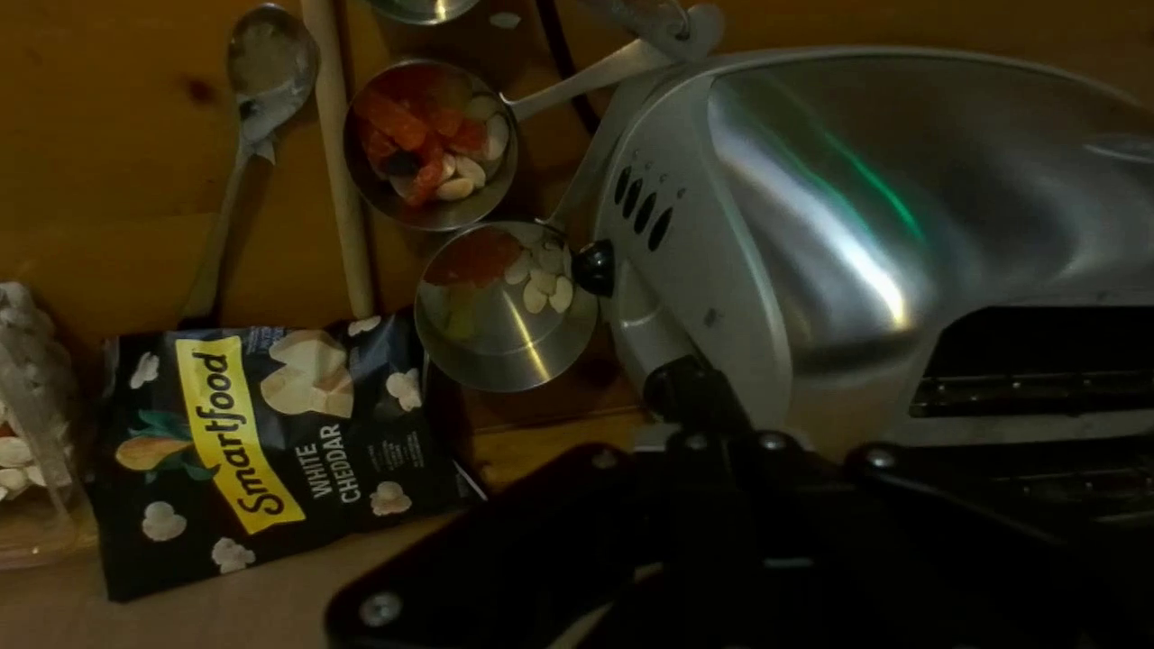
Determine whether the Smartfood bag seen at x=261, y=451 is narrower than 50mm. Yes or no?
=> no
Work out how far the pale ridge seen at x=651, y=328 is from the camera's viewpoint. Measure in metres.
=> Its depth is about 0.256m.
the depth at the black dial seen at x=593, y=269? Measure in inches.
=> Maybe 10.7in.
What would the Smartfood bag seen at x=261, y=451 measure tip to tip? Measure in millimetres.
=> I'd guess 161mm.
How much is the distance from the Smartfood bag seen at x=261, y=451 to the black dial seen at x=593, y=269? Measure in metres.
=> They're about 0.175m apart.
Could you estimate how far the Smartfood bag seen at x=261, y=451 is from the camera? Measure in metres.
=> Roughly 0.304m from the viewpoint.
